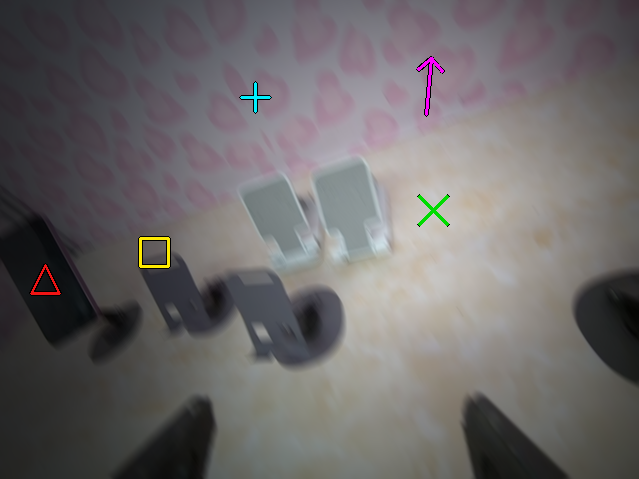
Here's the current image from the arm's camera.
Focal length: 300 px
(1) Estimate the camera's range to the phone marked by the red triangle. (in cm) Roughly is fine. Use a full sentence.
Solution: From the lens, the phone marked by the red triangle is about 40 cm away.
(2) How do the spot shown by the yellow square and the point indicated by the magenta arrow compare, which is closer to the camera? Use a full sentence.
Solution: Between the spot shown by the yellow square and the point indicated by the magenta arrow, the lens is nearest to the point indicated by the magenta arrow.
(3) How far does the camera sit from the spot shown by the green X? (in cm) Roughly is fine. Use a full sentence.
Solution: The z-distance from the camera to the spot shown by the green X is 35 cm.
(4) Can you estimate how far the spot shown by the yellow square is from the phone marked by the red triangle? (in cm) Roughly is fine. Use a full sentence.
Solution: The Euclidean distance from the phone marked by the red triangle to the spot shown by the yellow square measures 18 cm.
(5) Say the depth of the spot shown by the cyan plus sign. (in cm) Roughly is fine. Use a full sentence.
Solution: Relative to the camera, the spot shown by the cyan plus sign sits at a depth of 49 cm.
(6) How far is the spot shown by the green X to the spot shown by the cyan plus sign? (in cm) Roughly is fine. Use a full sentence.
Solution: Measured in 3D, the distance from the spot shown by the green X to the spot shown by the cyan plus sign is 33 cm.
